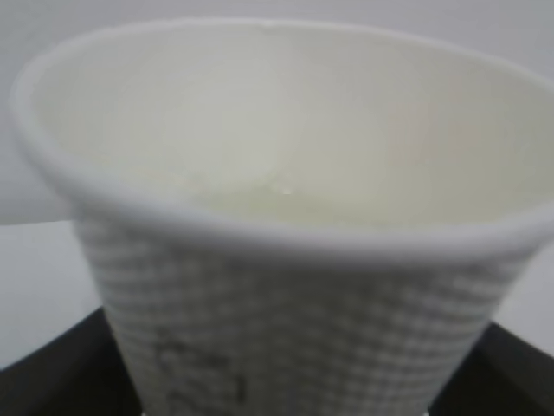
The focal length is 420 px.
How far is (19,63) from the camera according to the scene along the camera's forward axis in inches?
7.91

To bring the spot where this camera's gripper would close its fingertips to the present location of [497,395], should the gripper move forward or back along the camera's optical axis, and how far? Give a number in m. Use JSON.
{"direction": "back", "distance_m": 0.046}

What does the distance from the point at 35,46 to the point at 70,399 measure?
7.09 inches

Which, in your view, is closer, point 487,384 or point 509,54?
point 487,384

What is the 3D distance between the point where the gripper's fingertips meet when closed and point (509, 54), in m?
0.222

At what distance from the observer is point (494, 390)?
7.5cm

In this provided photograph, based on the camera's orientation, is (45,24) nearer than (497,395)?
No

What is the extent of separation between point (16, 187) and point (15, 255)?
57mm

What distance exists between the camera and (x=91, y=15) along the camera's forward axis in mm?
196

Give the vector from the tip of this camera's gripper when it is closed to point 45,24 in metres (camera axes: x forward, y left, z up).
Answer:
(0.073, 0.106, 0.108)

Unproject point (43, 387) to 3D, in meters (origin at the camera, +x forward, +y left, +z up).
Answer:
(0.068, 0.037, -0.031)

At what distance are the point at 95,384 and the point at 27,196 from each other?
0.565 ft

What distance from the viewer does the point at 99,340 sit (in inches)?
3.34

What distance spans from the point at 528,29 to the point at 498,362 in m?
0.238

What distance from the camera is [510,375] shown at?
7.2cm

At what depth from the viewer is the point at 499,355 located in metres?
0.078

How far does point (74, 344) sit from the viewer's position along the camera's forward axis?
8.3cm

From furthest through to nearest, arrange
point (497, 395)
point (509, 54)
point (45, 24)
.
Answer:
point (509, 54), point (45, 24), point (497, 395)

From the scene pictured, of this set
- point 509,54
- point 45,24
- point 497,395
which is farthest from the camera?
point 509,54

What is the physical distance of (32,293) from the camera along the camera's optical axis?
0.159 meters

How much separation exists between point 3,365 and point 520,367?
14.4 cm

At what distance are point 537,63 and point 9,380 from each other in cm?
30.1

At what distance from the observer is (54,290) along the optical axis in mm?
160

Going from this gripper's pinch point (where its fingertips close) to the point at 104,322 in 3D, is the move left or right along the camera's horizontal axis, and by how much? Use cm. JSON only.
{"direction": "left", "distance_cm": 3.9}

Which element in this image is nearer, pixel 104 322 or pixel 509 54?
pixel 104 322

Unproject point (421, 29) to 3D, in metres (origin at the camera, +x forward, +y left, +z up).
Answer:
(0.232, -0.078, 0.089)

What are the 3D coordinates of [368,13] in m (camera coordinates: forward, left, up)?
(0.222, -0.047, 0.093)
